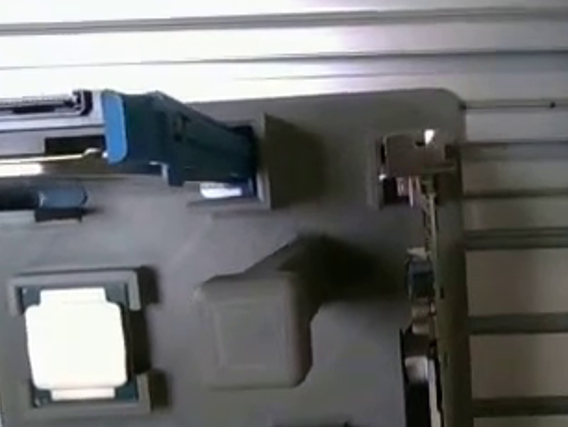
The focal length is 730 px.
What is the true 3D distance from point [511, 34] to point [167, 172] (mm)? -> around 187mm
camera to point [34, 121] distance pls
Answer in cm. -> around 18.7cm
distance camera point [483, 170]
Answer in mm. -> around 321mm
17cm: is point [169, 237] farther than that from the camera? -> yes
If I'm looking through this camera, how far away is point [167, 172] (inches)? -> around 7.9in
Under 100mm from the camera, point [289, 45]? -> no
